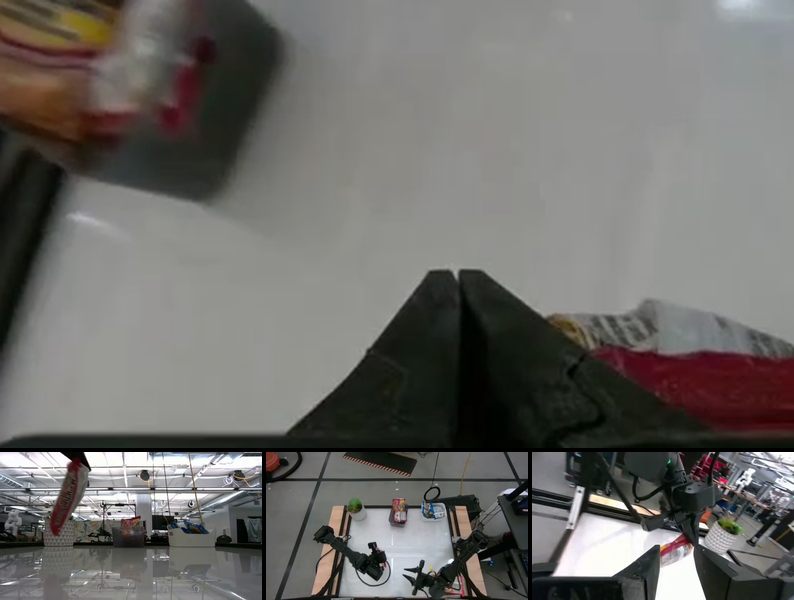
* **the spot at x=54, y=71 depth (cm):** 42
* **the spot at x=175, y=81–the spot at x=54, y=71 distance (cm):** 14
* **the spot at x=53, y=282 distance from lens (cm):** 48
* **range to the spot at x=542, y=95 (cm):** 31
* **3D distance between the spot at x=542, y=95 and the spot at x=53, y=282 (cm):** 38
* **which nearer the spot at x=578, y=83 or the spot at x=304, y=99:** spot at x=578, y=83
